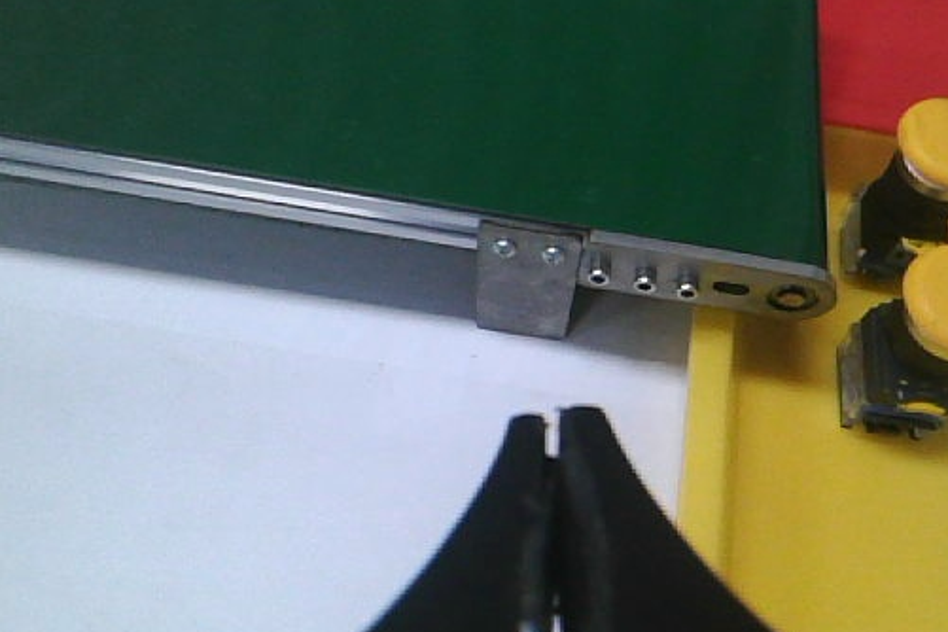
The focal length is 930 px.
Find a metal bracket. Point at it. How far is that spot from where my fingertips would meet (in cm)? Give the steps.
Where the fingertips would meet: at (577, 485), depth ≈ 11.7 cm
Metal bracket: at (525, 262), depth ≈ 29.9 cm
Ahead = object depth − fingertip depth = 29.9 − 11.7 = 18.2 cm
Right of the fingertips ≈ -1.2 cm
Down from the fingertips ≈ -2.1 cm
Total distance = √(ahead² + right² + down²) = √(18.2² + (-1.2)² + (-2.1)²) = 18.4 cm
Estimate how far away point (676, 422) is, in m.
0.331
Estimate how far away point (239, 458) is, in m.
0.310
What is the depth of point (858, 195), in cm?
36.5
